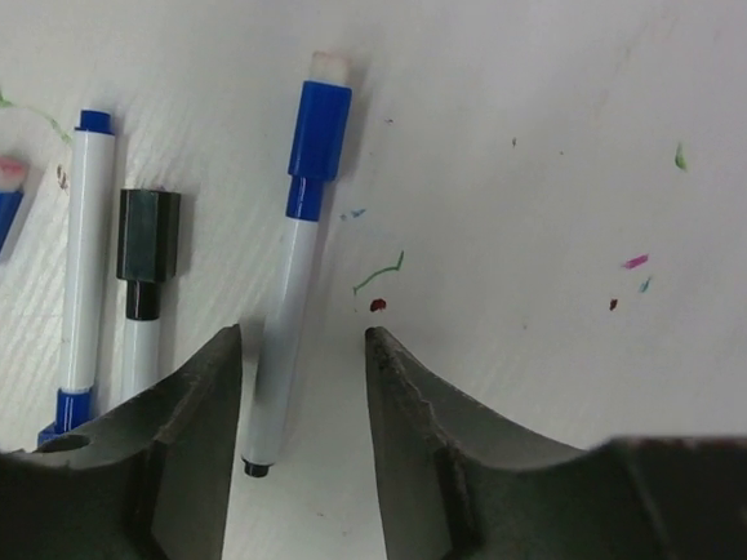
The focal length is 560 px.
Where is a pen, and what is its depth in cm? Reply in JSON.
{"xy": [328, 96], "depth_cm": 13.2}
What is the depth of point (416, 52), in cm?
14.3
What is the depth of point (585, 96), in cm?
14.4
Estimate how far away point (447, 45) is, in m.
0.143
